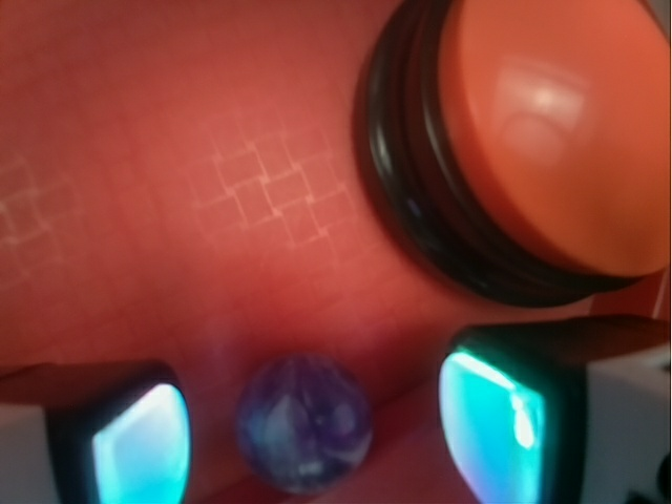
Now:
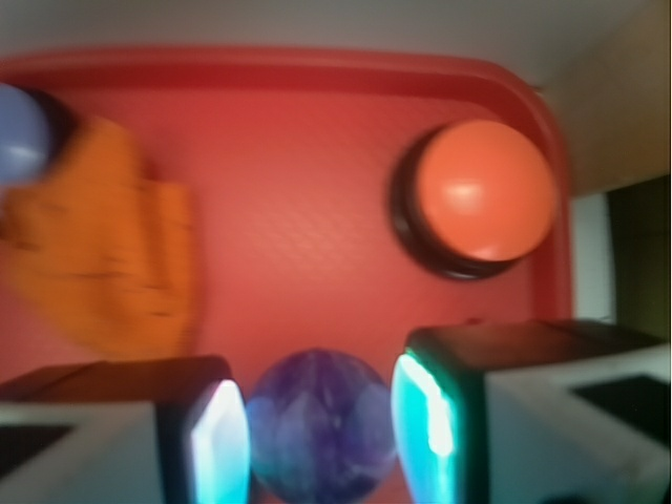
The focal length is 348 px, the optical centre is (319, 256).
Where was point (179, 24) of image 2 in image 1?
out of view
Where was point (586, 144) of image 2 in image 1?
out of view
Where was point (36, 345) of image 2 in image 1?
out of view
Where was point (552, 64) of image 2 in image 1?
out of view
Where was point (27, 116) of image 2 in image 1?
out of view
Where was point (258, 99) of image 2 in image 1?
out of view
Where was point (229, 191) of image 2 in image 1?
out of view
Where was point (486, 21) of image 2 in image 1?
out of view
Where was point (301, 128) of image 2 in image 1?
out of view
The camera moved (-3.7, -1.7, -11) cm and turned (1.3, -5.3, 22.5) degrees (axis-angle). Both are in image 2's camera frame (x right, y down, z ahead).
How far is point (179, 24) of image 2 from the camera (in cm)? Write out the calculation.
Match in image 1: out of view, so can't triangulate
Depth by eye ≈ 16.3 cm
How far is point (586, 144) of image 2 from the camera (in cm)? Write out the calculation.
Match in image 1: out of view, so can't triangulate
Depth by eye ≈ 17.6 cm
